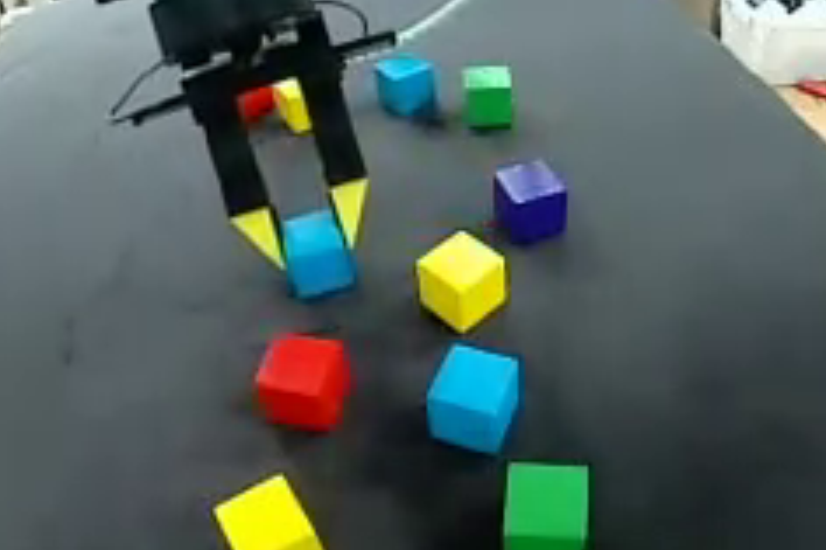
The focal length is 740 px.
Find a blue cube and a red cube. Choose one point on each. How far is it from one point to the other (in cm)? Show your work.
Blue cube: pixel (477, 383), depth ~ 30.0 cm
Red cube: pixel (309, 373), depth ~ 31.7 cm
Gap across the image ~ 7.0 cm
Depth gap = 31.7 - 30.0 = 1.7 cm
Straight-line distance = sqrt(gap across the image**2 + depth gap**2) = sqrt(7.0**2 + 1.7**2) = 7.2 cm
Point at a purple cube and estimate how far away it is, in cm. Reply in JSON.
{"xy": [526, 190], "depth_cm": 37.6}
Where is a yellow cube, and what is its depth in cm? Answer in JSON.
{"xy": [278, 548], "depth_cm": 26.2}
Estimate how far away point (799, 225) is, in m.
0.376
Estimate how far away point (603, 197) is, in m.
0.412
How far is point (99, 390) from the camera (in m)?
0.364
